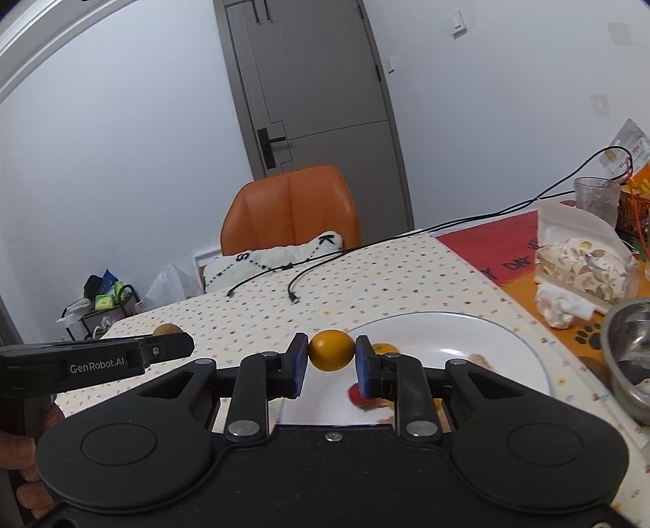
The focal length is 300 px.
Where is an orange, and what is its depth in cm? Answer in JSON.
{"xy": [331, 350], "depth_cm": 12.7}
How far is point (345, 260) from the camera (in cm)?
57.5
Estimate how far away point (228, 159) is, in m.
1.604
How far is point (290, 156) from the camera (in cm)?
166.1
